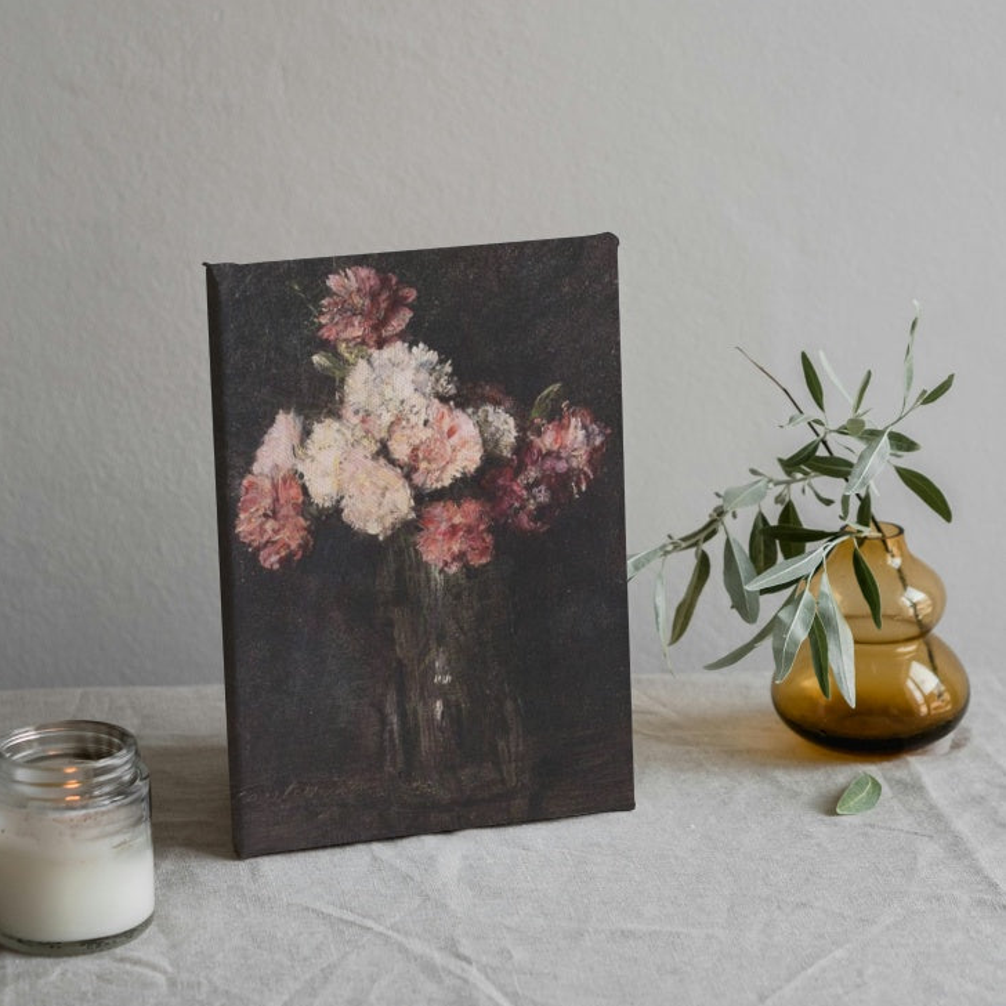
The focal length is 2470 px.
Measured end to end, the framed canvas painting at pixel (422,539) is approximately 252 millimetres.
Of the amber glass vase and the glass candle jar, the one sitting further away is the amber glass vase.
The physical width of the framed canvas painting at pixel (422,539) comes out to 176 millimetres.
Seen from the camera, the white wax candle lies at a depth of 991 millimetres.
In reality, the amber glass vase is 105 millimetres wide.
